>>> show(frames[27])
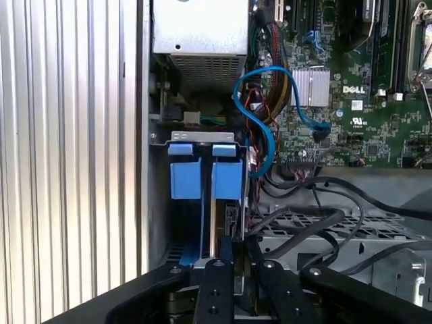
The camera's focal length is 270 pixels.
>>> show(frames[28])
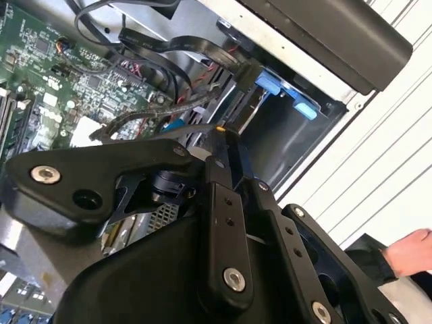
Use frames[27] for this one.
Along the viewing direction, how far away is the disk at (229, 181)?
0.189 m
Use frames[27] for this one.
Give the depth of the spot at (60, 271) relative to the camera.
0.352 m
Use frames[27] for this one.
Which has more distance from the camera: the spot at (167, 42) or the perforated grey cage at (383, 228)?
the perforated grey cage at (383, 228)
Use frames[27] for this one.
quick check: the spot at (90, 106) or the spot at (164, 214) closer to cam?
the spot at (164, 214)
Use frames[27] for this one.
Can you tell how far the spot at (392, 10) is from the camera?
0.292 m
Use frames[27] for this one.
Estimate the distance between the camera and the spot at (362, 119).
0.320 m
